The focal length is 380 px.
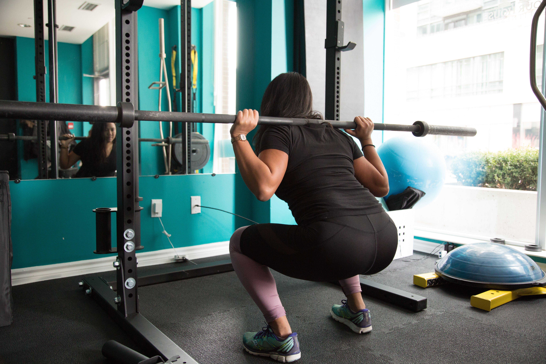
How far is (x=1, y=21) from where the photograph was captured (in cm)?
246

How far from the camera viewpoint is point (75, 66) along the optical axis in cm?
281

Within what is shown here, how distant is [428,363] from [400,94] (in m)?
2.67

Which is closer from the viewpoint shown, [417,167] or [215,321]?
[215,321]

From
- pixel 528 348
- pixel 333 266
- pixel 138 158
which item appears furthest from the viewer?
pixel 138 158

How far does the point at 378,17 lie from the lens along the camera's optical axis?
3.41m

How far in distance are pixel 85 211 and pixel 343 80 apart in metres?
2.18

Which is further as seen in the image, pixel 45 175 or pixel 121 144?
pixel 45 175

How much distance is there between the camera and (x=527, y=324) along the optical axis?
1.74m

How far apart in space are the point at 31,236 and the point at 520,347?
2571mm

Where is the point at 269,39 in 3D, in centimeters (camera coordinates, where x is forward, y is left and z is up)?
(293, 3, 110)

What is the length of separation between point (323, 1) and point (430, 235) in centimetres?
209

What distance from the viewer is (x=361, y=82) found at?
3.25 meters

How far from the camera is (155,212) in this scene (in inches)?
106

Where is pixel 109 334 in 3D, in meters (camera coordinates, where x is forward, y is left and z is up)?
(1.63, 0.70, -0.65)

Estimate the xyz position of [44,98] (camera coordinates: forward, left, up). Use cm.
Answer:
(241, 144, 53)

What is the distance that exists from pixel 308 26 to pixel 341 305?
6.84 feet

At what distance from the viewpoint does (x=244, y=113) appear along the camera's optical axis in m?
1.33

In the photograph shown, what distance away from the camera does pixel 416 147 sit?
107 inches

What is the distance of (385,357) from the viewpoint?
142 cm

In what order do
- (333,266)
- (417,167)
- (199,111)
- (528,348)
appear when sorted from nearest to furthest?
(333,266) < (528,348) < (417,167) < (199,111)

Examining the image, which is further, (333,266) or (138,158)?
(138,158)

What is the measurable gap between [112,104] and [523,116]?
123 inches
